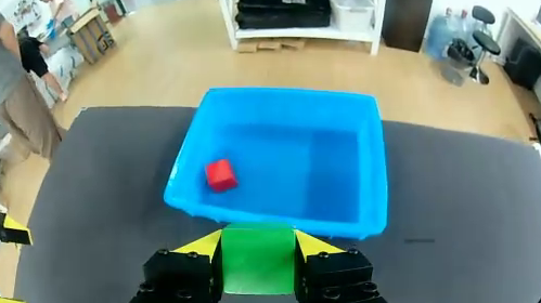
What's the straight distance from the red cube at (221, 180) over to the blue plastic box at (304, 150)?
11.8cm
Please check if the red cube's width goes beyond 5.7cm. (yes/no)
no
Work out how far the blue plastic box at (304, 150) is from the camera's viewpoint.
31.3cm
